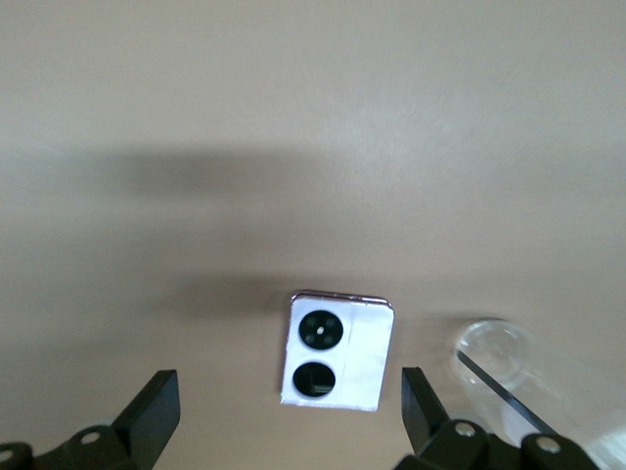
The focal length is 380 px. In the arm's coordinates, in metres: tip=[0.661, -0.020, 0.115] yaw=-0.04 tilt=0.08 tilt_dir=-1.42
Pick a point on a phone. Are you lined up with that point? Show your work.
Phone: pixel (335, 349)
Where the gripper would land: (296, 288)
Error right in the image ≈ 0.027 m
Error up in the image ≈ -0.042 m
Image right, in the arm's axes = (cos(yaw), sin(yaw)) = (cos(-0.04), sin(-0.04)) = (0.999, -0.040)
Image up, in the arm's axes = (-sin(yaw), cos(yaw)) = (0.040, 0.999)
Move = error right × image right + error up × image up = 0.027 × (0.999, -0.040) + (-0.042) × (0.040, 0.999) = (0.025, -0.043) m
New position = tip + move = (0.661, -0.020) + (0.025, -0.043) = (0.686, -0.063) m
Length of the move = √(0.025² + (-0.043)²) = 0.050 m
Lined up (within 0.02 m)? 0.050 ≥ 0.02, so no
